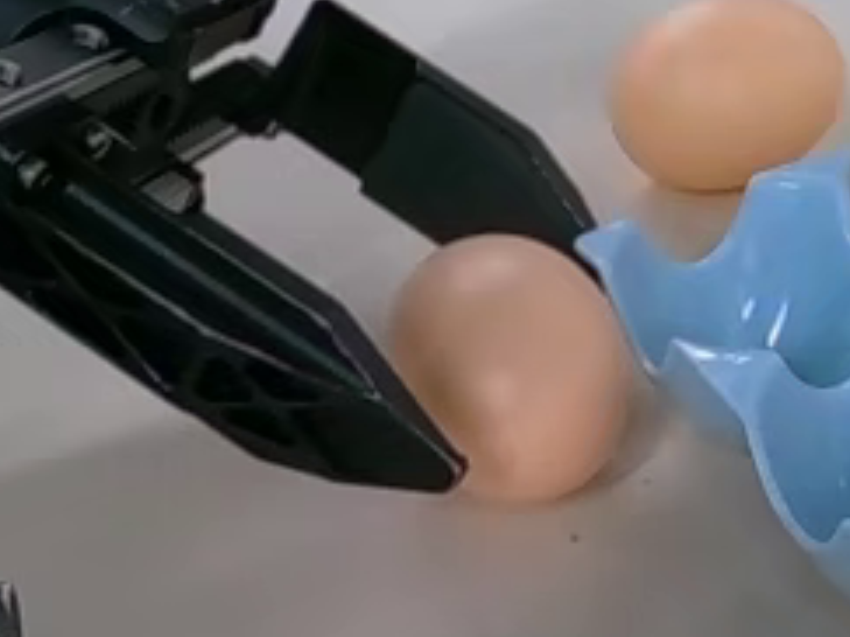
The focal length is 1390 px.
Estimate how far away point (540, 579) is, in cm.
22.3
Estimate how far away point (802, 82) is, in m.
0.288
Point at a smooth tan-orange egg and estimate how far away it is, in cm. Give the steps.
Pixel: (729, 85)
Opposite edges: (621, 143), (831, 38)
Span in pixels = √((831 − 621)² + (143 − 38)²) = 235 px
Actual span ≈ 4.9 cm
Depth = focal length × actual span / span in pixels = 1390 × 4.9 / 235 = 29.0 cm
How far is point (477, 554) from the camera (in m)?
0.228
